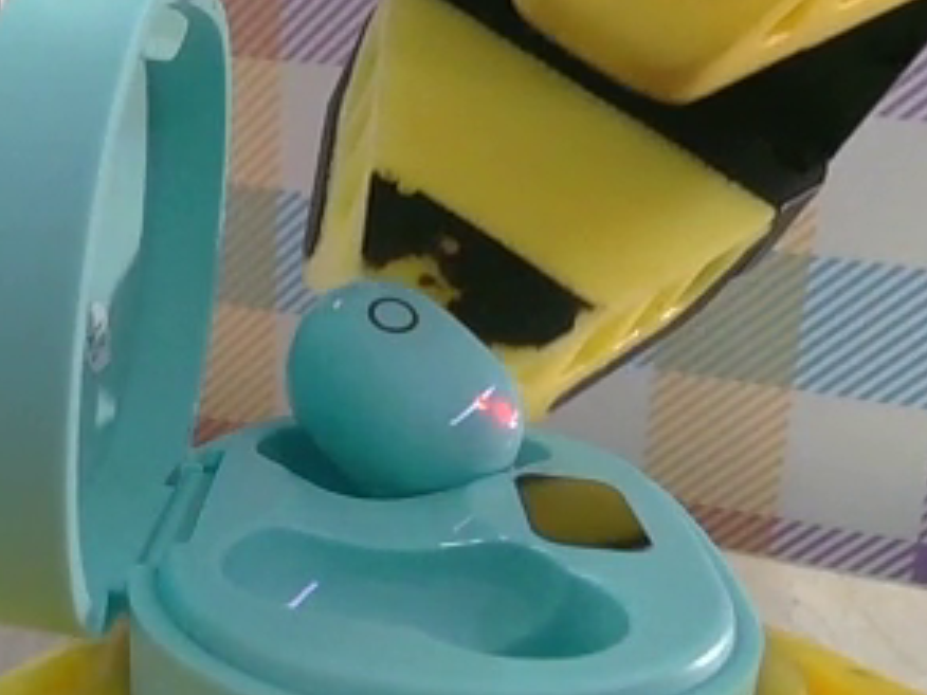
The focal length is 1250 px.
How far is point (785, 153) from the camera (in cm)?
16.3
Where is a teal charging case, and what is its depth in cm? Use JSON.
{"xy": [442, 652], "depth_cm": 6.4}
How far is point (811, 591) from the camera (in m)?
0.689
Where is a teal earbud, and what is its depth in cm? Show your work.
Location: (395, 388)
Edges: (314, 312), (478, 476)
Apparent size = √((478 − 314)² + (476 − 312)²) = 232 px
Real size ≈ 1.8 cm
Distance from the camera = focal length × real size ÷ apparent size = 1250 × 1.8 ÷ 232 = 9.7 cm
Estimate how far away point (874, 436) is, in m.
0.774
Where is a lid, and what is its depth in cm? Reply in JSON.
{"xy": [84, 176], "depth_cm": 6.5}
